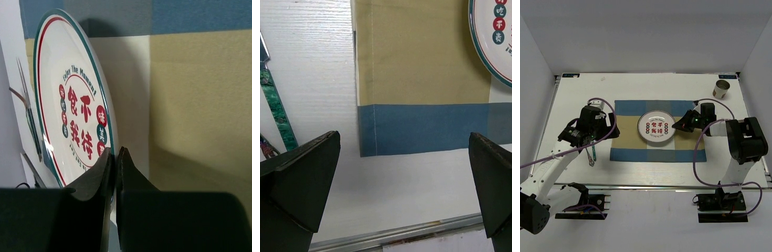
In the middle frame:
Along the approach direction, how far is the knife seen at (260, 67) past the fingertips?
4.5 inches.
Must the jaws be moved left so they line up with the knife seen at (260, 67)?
Yes.
